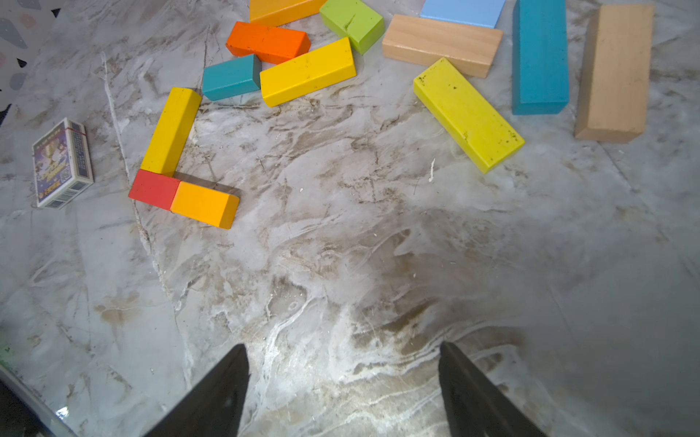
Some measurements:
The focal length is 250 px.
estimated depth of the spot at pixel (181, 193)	23 centimeters
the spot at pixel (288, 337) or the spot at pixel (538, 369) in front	the spot at pixel (538, 369)
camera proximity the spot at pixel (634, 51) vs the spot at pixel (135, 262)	the spot at pixel (634, 51)
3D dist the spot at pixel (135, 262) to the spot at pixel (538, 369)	35 centimeters
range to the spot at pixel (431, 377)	16 centimeters
